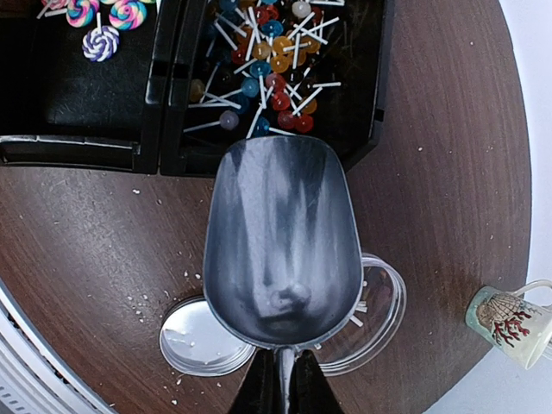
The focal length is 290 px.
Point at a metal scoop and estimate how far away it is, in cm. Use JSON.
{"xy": [282, 267], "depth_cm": 11.2}
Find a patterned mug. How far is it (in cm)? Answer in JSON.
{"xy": [516, 325], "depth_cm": 29.3}
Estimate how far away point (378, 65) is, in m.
0.157
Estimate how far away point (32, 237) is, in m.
0.171
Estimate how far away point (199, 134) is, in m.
0.194
